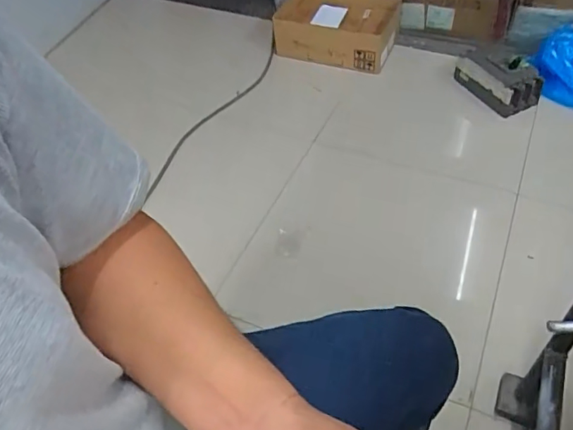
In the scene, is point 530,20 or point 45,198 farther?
point 530,20

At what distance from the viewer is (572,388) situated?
34.76 inches

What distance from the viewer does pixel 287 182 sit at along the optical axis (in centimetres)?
166.1

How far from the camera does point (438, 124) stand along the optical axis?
1.60 meters

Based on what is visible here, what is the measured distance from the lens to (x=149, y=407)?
0.36 m

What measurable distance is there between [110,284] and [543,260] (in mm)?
1173

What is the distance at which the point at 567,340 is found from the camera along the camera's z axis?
75.5cm

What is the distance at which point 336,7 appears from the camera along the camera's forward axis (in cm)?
163.1

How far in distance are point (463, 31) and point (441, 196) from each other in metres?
0.63

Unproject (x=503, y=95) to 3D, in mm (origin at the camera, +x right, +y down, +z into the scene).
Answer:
(643, -354, 1423)

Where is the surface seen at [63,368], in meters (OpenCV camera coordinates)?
(-0.107, 0.073, 0.260)

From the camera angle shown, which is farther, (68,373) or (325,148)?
(325,148)

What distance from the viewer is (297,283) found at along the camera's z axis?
1.65m

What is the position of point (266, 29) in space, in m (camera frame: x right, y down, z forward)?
(-0.074, -0.714, 1.924)

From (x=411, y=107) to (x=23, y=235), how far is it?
1480 mm

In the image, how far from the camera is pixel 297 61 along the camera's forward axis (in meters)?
1.69

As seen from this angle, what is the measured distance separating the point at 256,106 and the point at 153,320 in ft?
4.88

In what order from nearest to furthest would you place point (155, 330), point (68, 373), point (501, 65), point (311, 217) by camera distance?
1. point (68, 373)
2. point (155, 330)
3. point (501, 65)
4. point (311, 217)

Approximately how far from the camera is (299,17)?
1705 millimetres

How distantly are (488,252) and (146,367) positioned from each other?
1184 millimetres

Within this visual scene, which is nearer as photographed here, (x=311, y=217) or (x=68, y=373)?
(x=68, y=373)

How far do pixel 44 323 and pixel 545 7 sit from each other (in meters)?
1.70

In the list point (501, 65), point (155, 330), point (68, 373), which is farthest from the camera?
point (501, 65)
